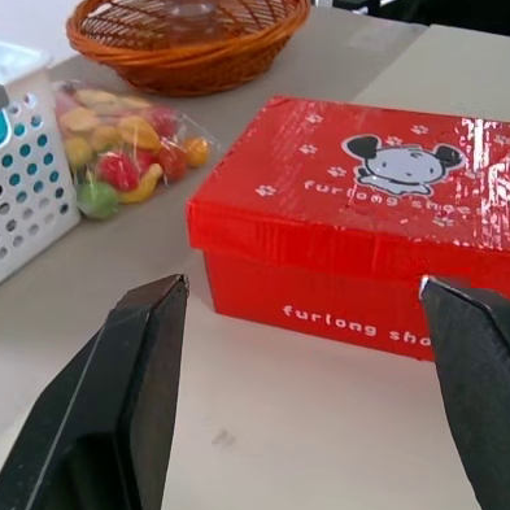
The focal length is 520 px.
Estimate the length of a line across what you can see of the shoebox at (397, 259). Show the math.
Physical size ≈ 15.5 cm
Endpoints: (388, 350), (414, 112)
Size in pixels = √((414 - 388)² + (350 - 112)²) = 239 px
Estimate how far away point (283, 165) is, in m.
0.295
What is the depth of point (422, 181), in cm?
27.9
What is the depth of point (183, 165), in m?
0.435
